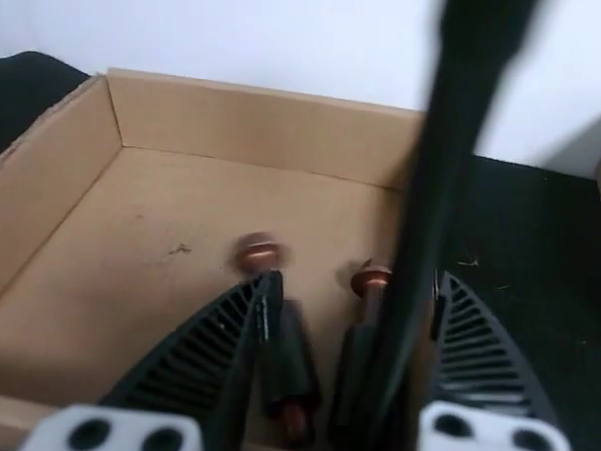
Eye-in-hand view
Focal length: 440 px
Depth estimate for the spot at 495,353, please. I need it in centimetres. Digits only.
9.2
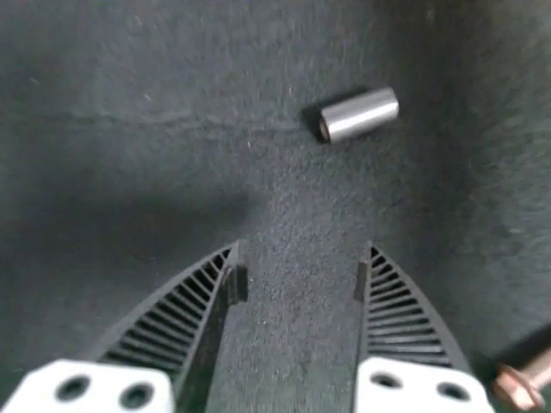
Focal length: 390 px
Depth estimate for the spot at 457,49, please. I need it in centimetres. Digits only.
19.9
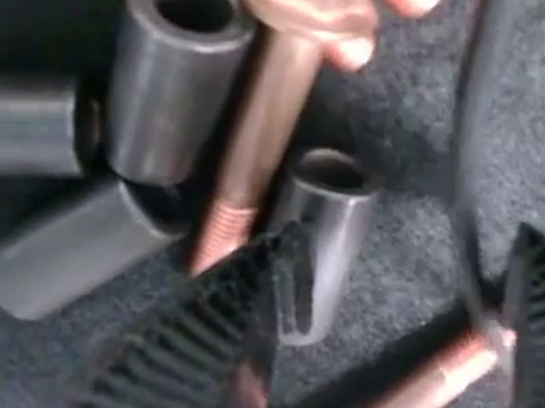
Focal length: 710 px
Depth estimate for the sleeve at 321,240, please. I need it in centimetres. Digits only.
12.9
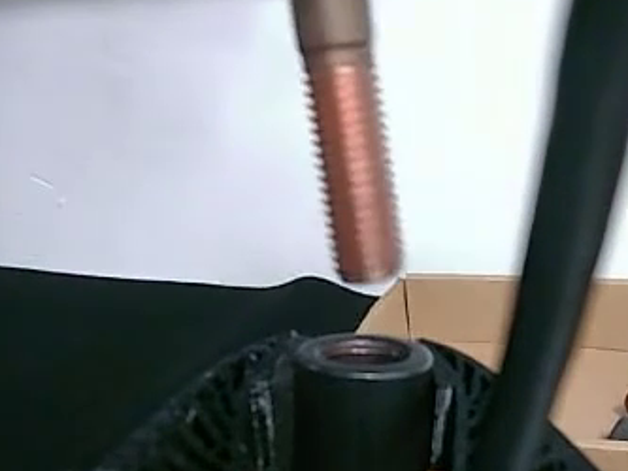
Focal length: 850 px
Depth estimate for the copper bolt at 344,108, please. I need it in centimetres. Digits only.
11.0
